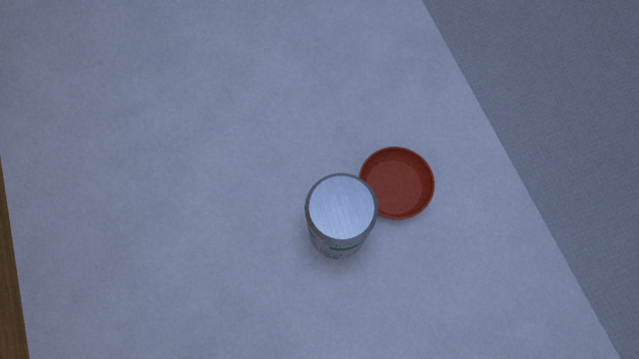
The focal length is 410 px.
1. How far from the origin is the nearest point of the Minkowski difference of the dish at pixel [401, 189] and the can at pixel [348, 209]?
1.0 cm
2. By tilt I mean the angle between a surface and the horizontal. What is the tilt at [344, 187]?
0°
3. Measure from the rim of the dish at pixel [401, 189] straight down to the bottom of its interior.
2.0 cm
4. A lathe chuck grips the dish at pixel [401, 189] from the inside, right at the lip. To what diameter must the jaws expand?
8.4 cm
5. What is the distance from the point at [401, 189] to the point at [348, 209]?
14.9 cm
